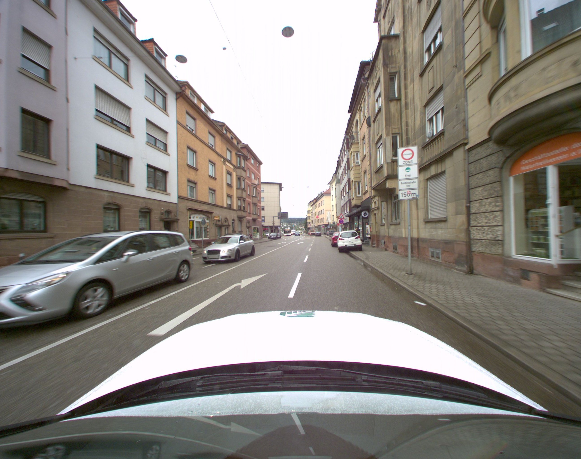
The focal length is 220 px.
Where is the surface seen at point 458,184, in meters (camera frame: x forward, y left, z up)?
(7.18, -5.41, 1.44)

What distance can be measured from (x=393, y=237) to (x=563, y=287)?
8.62 meters

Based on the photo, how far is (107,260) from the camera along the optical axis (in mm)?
4466

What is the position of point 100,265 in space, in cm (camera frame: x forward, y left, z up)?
(429, 384, -73)

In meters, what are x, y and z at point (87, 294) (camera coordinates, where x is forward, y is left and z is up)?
(3.97, 3.78, -1.19)

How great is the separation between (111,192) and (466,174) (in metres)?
17.5

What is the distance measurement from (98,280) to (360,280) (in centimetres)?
647

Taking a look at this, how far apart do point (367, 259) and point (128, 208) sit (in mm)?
15088

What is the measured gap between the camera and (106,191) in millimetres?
12656

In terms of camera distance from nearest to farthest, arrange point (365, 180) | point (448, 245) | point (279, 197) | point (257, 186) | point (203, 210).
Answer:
point (448, 245), point (365, 180), point (203, 210), point (257, 186), point (279, 197)

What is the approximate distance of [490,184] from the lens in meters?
5.92

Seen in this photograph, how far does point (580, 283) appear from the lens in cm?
422

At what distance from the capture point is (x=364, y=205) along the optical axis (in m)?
21.2

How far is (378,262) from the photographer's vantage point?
989 cm

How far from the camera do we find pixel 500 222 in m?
5.68

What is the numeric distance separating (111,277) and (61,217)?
9.72m

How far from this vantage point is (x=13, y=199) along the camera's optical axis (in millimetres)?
8973

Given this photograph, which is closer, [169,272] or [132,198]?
[169,272]

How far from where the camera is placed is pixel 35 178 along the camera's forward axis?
8.97 metres

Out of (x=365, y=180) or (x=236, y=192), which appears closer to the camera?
(x=365, y=180)

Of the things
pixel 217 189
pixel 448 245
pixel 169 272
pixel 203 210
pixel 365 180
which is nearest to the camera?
pixel 169 272

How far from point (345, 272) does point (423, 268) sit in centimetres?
283

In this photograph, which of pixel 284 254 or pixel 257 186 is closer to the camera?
pixel 284 254
